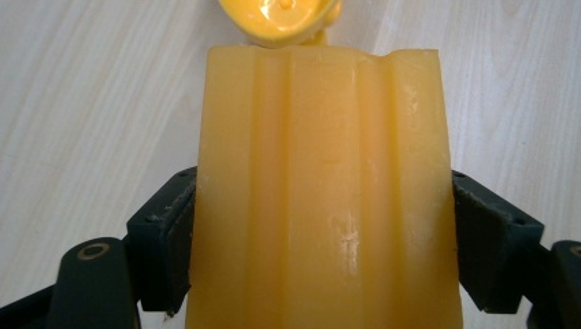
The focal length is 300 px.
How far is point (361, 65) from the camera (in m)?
0.082
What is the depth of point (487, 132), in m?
0.177
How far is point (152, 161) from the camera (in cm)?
18.8
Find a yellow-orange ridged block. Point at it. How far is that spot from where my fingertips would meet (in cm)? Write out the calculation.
Where the fingertips would meet: pixel (315, 184), depth ≈ 11.4 cm
Yellow-orange ridged block: pixel (324, 248), depth ≈ 7.3 cm
Forward = object depth - fingertip depth = 7.3 - 11.4 = -4.1 cm
Right of the fingertips ≈ -0.1 cm
Down from the fingertips ≈ 1.3 cm
Straight-line distance = √(forward² + right² + down²) = √((-4.1)² + (-0.1)² + 1.3²) = 4.3 cm
